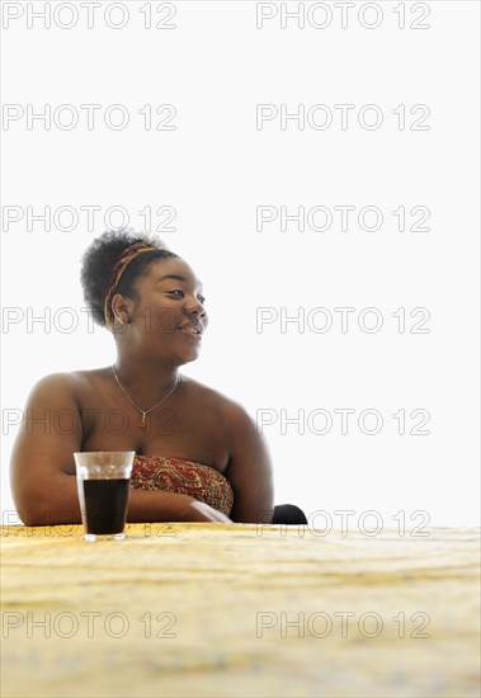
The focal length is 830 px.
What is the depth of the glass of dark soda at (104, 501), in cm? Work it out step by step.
Endpoints: (104, 451), (104, 537)
True span ~ 8.9 cm
Span in pixels = 537 - 451 = 86 px
Distance from the camera = focal length * true span / span in pixels = 830 * 8.9 / 86 = 85.9 cm
